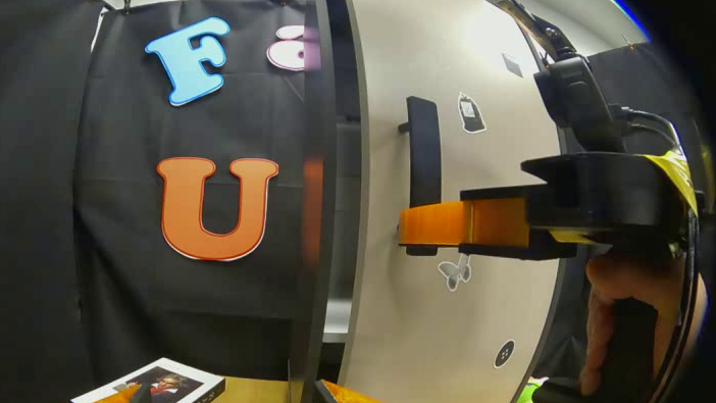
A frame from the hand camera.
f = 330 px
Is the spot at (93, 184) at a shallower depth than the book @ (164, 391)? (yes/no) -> no
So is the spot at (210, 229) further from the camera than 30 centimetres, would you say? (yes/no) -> yes
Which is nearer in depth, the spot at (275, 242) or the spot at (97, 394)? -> spot at (97, 394)
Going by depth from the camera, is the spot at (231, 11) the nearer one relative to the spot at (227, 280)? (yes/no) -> no
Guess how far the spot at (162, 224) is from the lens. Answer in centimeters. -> 70.5
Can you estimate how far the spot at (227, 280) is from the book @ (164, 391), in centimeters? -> 37.1
